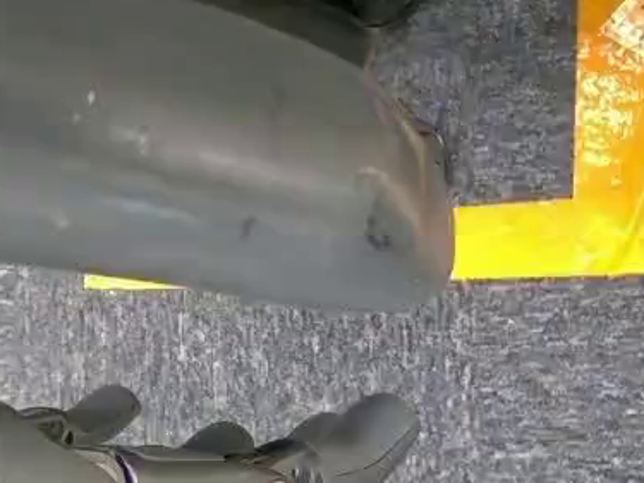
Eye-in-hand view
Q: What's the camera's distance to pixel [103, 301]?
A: 73.2 centimetres
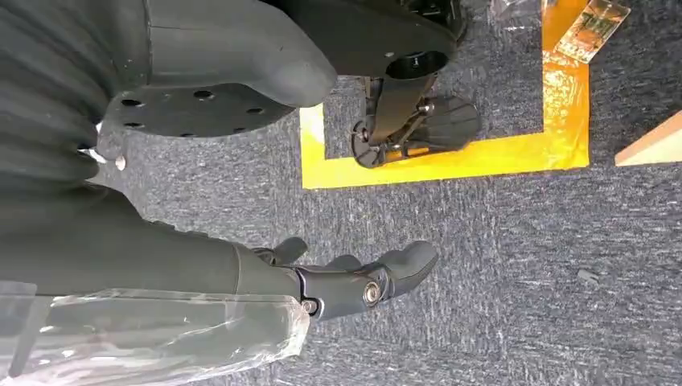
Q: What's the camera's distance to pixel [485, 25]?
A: 57.2 centimetres
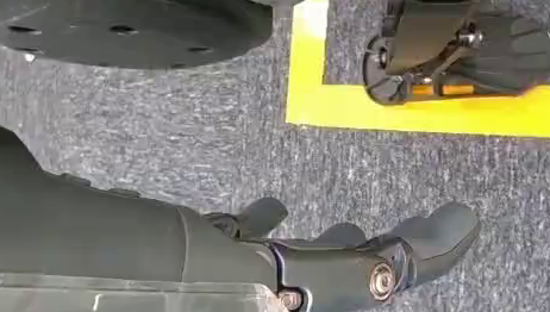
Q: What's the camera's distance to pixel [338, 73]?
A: 71.1 centimetres
